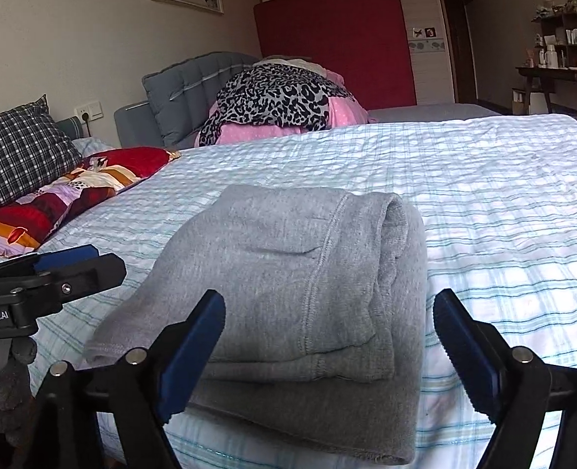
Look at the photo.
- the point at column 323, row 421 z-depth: 12 cm
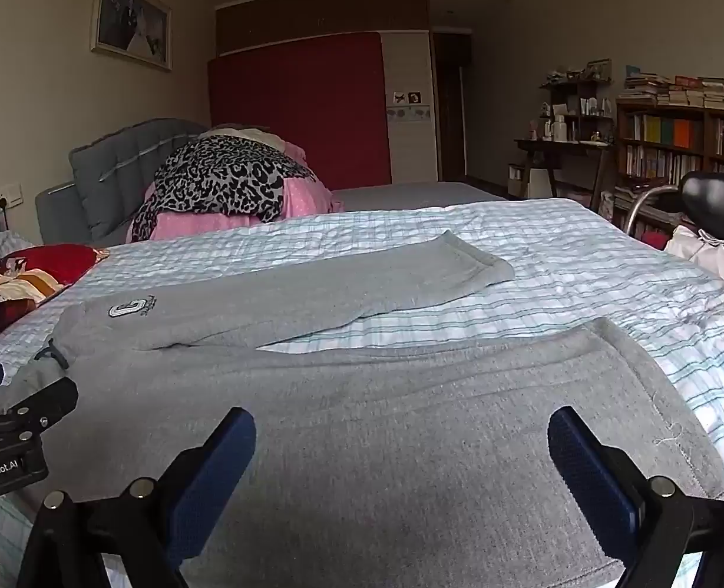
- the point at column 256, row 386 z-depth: 29 cm
